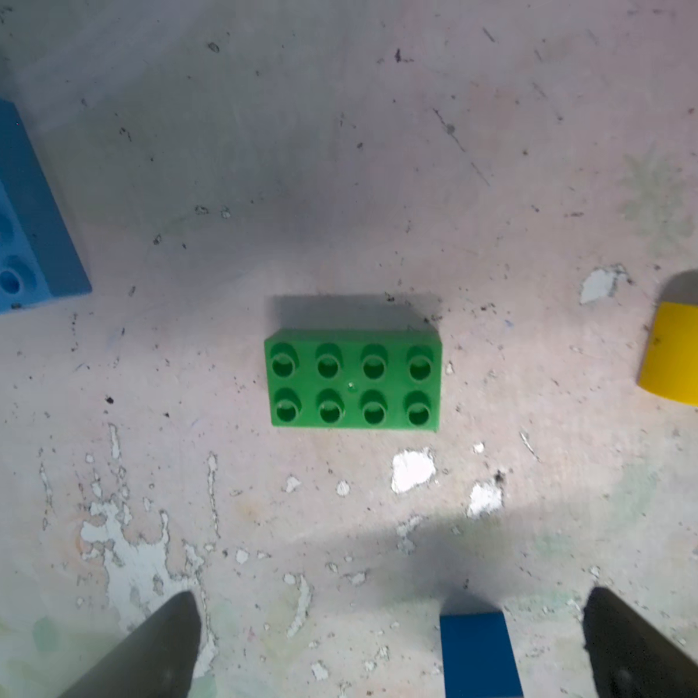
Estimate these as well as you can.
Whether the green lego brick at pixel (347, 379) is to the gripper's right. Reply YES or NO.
NO.
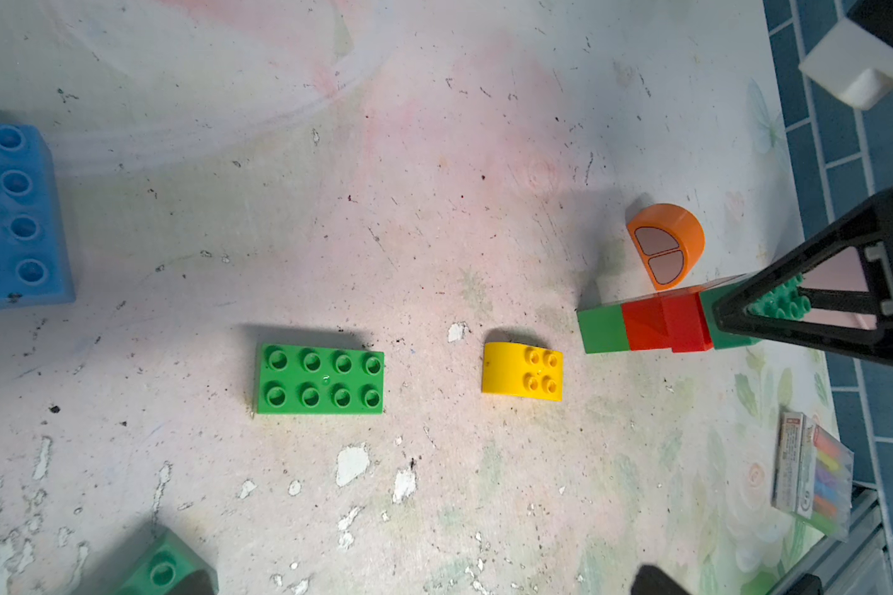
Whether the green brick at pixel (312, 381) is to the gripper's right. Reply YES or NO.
NO.
